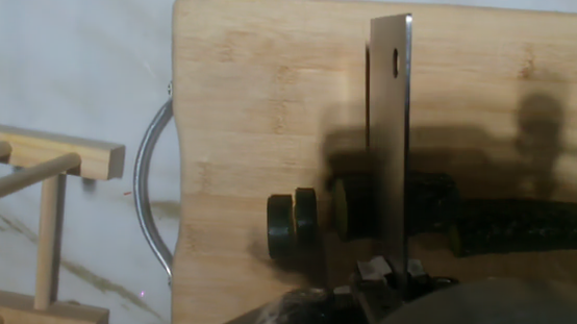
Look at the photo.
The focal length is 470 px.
Query: I'm checking: point [22, 308] further than 17 centimetres from the camera? (yes/no)
Result: Yes
Query: camera to point [98, 10] distance pls
Answer in cm. Digits only.
Result: 29.2
Query: Guess how far point [253, 78] is from the lens. Answer in cm. Digits only.
Result: 27.6
Query: Distance from camera to point [236, 247]: does it exceed 70 centimetres? (yes/no)
Result: No
Query: Where along the depth axis is point [473, 228], counting from the camera, in cm? Digits only.
Result: 25.6
Query: At what distance from the camera does point [139, 10] appear, in cm? Digits only.
Result: 29.1
Query: Give me the depth of point [106, 9]. Answer in cm. Digits only.
Result: 29.2
